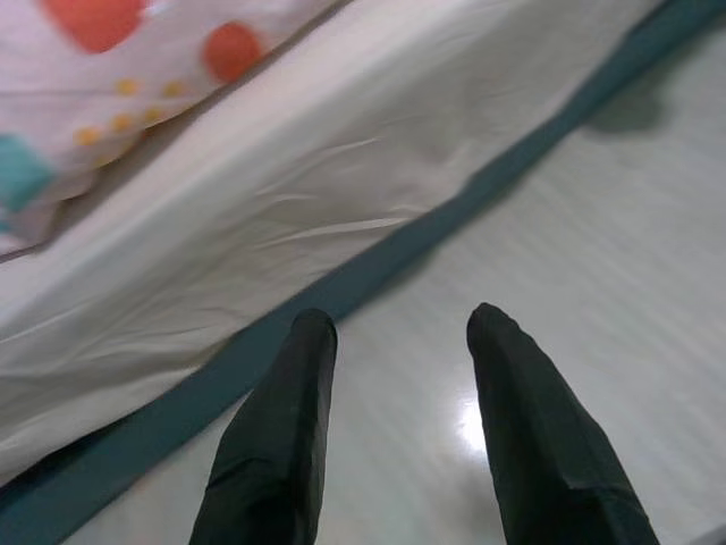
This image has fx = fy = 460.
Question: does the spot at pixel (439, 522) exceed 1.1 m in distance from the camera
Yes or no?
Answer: no

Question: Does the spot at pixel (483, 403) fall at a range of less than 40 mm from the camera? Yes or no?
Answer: no

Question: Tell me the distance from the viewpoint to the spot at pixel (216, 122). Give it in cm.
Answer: around 41.4 cm

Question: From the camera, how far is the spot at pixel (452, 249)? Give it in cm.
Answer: around 78.7 cm

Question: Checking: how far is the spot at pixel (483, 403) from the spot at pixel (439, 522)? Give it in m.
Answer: around 0.574 m

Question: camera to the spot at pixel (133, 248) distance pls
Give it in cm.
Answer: around 38.9 cm

